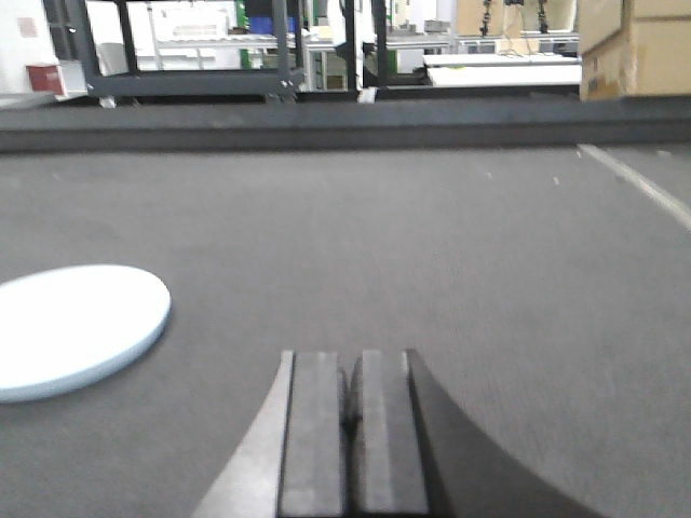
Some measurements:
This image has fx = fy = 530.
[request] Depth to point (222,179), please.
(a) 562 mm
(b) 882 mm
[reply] (b) 882 mm
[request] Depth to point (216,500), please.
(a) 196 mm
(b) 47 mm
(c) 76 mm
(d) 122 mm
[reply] (c) 76 mm
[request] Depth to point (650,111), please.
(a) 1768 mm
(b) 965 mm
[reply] (b) 965 mm
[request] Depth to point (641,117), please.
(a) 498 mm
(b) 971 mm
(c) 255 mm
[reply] (b) 971 mm
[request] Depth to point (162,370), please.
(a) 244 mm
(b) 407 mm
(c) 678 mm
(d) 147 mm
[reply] (b) 407 mm
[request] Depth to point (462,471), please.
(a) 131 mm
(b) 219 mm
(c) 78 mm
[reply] (c) 78 mm
